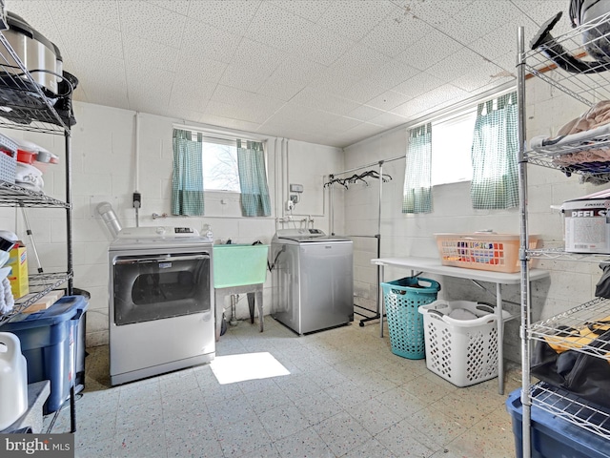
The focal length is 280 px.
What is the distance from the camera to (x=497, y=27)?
157 centimetres

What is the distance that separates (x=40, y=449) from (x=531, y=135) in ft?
10.5

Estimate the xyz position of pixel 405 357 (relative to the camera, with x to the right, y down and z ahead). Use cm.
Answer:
(82, 104, 227)

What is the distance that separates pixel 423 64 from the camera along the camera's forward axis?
6.35 ft

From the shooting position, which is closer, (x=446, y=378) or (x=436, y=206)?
(x=446, y=378)

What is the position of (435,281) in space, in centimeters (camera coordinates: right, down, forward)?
(111, 45, 237)

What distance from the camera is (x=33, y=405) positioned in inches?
39.2

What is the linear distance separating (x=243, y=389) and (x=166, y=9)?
2270 mm

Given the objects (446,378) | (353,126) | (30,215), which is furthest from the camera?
(353,126)

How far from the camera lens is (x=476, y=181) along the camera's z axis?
2377 millimetres

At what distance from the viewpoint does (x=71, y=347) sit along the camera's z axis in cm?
145

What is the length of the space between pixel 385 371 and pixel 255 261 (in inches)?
57.8

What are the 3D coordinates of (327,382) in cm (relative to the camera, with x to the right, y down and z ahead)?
(16, 107, 194)

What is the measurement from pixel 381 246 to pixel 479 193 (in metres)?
1.27

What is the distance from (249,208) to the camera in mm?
3201

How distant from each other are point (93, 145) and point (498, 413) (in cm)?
366

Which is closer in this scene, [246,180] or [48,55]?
[48,55]

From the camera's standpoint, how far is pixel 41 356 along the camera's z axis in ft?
4.29

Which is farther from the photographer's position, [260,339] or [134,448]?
[260,339]

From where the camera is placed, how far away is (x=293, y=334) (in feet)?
9.15

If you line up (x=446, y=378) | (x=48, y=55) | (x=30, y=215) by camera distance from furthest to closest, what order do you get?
1. (x=30, y=215)
2. (x=446, y=378)
3. (x=48, y=55)

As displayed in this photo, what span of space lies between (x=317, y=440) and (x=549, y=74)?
2886 mm

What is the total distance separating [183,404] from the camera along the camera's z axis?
171cm
